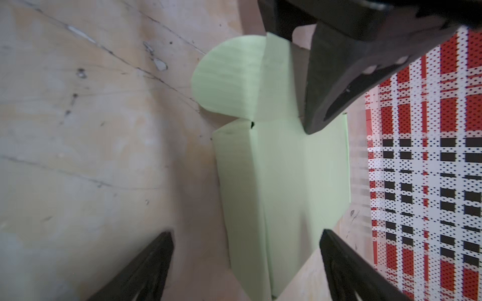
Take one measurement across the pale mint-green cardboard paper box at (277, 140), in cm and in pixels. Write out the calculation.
Actual size ≈ 13.9 cm
Edges: (254, 35), (304, 262)
Size in pixels = √((304 − 254)² + (262 − 35)²) = 232 px
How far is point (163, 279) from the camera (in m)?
0.086
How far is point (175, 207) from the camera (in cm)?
10.1
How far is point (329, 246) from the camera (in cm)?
8.6
